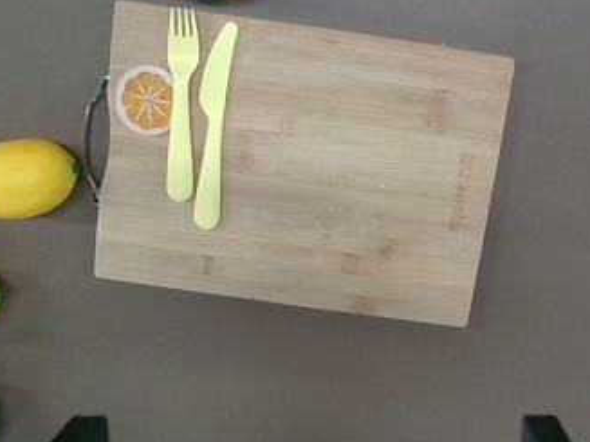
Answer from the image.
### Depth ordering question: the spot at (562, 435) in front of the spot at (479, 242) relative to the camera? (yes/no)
yes

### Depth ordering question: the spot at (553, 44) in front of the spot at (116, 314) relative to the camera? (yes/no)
yes

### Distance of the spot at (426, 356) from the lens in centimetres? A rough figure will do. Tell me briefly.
64 cm, roughly.

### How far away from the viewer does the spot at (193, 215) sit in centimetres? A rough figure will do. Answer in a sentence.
The spot at (193, 215) sits about 61 cm away.

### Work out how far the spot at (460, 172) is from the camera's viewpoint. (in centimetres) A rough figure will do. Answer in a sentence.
It's about 58 cm away.

